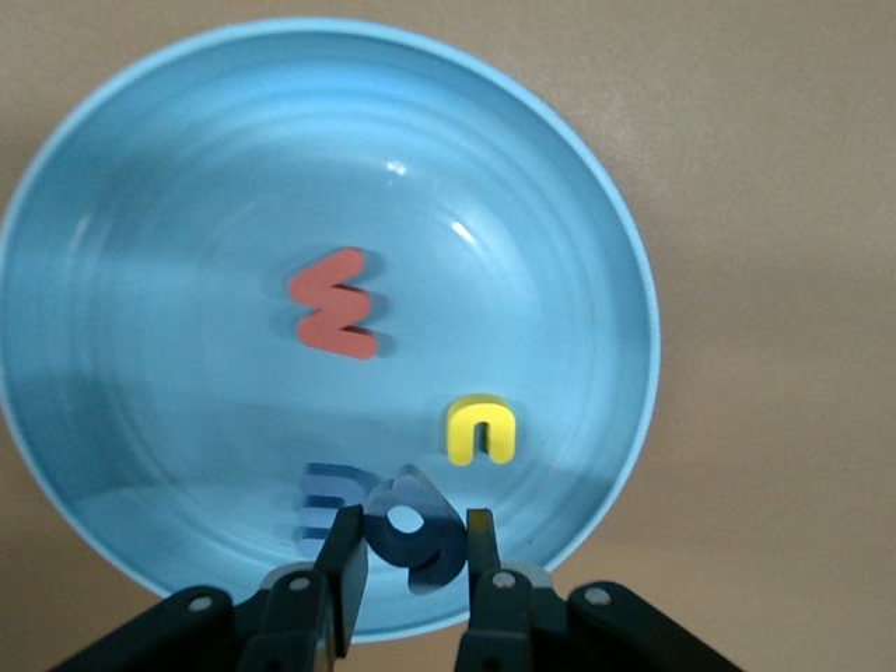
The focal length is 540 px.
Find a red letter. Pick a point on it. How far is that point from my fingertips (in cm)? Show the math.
Where the fingertips would meet: pixel (415, 535), depth ~ 16.4 cm
Red letter: pixel (335, 324), depth ~ 17.1 cm
Forward = object depth - fingertip depth = 17.1 - 16.4 = 0.7 cm
Right of the fingertips ~ -2.6 cm
Down from the fingertips ~ -6.4 cm
Straight-line distance = sqrt(forward**2 + right**2 + down**2) = sqrt(0.7**2 + (-2.6)**2 + (-6.4)**2) = 6.9 cm
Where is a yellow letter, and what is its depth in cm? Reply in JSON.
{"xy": [482, 408], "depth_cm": 18.4}
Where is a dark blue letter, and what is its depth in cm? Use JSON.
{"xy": [424, 528], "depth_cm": 14.8}
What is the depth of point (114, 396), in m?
0.177
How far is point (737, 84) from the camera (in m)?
0.167
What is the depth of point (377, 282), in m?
0.176
